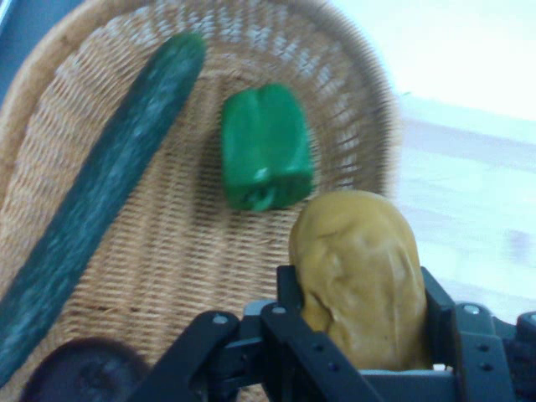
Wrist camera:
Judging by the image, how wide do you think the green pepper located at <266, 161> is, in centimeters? It measures about 5.7 centimeters.
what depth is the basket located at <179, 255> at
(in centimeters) About 37.7 centimeters from the camera.
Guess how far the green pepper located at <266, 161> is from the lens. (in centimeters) Looks like 32.7 centimeters.
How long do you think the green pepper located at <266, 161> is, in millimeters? 84 millimeters or so.
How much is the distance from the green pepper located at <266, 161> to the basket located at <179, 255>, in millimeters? Around 106 millimeters.
